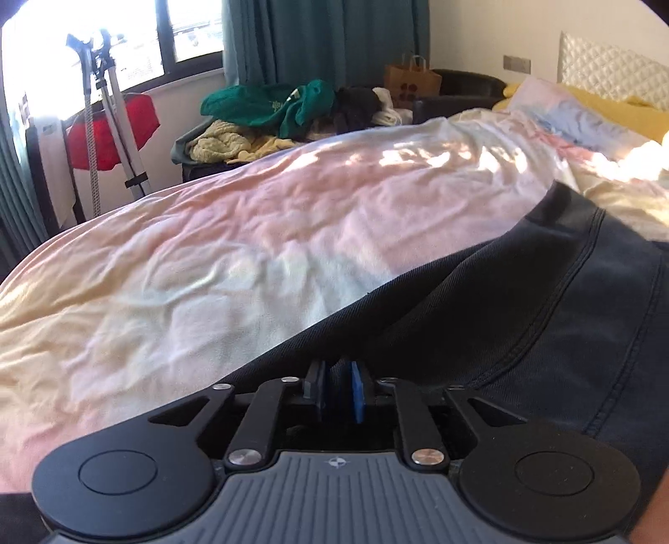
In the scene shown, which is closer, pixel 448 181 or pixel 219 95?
pixel 448 181

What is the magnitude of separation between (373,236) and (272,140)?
1.070 metres

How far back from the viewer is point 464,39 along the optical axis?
1.290m

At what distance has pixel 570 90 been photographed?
747 mm

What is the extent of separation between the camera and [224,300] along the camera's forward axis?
0.813 ft

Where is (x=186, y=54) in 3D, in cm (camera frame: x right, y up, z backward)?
(-79.9, 123.3, -110.9)

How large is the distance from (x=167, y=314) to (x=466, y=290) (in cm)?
23.1

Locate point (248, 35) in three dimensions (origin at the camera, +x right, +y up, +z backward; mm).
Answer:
(-436, 1215, -1050)

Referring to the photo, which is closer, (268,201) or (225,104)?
(268,201)

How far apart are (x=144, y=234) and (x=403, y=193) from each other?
0.324 metres

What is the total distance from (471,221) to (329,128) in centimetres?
101.4

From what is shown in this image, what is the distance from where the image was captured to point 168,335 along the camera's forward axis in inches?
8.61

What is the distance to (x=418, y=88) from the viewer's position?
138.8 centimetres

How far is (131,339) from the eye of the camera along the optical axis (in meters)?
0.214

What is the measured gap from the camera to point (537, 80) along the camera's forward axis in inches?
32.18

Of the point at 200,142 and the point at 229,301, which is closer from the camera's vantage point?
the point at 229,301

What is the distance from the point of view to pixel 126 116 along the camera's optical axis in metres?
0.670

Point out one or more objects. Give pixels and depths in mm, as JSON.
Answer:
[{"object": "paper bag", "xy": [412, 82], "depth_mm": 1372}, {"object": "pastel duvet", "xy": [251, 251], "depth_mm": 297}, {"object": "green garment", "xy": [272, 105], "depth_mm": 1203}, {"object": "stand", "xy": [113, 105], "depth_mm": 633}]
